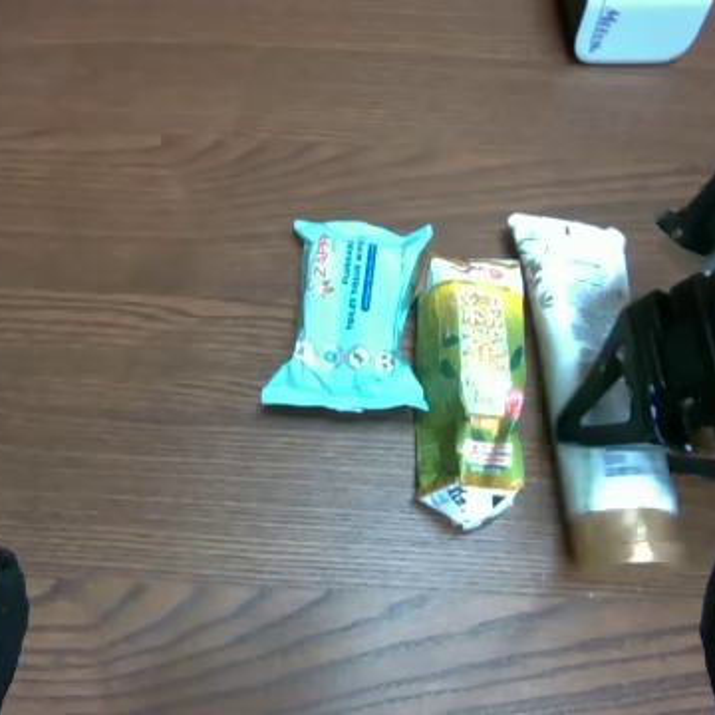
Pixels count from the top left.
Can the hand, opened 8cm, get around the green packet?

yes

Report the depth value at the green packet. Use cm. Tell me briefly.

Estimated at 32.3cm.

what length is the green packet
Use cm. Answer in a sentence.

I'd say 14.0cm.

